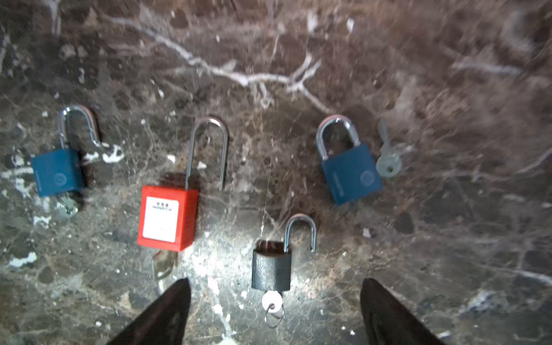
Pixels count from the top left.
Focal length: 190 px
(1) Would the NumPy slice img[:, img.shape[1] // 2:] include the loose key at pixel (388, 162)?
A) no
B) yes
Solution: B)
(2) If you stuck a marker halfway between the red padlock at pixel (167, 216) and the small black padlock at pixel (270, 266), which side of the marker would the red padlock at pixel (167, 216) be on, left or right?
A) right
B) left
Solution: B)
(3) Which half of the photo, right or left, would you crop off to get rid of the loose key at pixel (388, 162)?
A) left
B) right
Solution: B)
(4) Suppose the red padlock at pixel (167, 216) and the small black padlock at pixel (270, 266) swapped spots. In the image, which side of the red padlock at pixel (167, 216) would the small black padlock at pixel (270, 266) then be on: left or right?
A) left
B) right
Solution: A)
